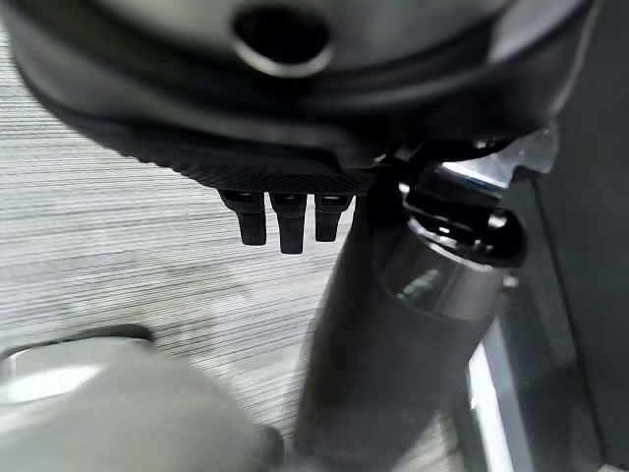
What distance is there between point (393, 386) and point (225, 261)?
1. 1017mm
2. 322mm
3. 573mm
3
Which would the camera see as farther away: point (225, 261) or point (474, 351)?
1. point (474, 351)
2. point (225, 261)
2
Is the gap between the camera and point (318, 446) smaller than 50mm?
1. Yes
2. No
2
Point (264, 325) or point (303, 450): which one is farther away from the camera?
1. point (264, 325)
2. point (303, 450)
1
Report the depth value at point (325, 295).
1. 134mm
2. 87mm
2
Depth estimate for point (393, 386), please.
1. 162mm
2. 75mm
2
